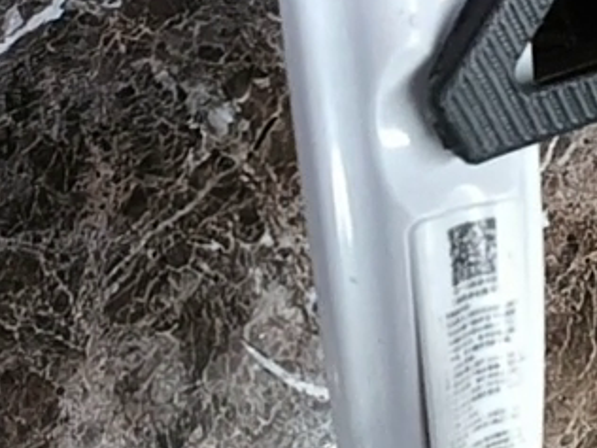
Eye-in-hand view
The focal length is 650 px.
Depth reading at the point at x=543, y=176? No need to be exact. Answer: 297mm
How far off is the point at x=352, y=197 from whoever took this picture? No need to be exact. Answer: 109mm
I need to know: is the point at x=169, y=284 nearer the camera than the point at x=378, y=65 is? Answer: no
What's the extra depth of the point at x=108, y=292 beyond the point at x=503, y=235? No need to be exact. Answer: 121mm
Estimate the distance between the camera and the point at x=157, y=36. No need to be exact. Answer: 255mm
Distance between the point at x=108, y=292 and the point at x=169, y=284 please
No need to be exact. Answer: 23mm
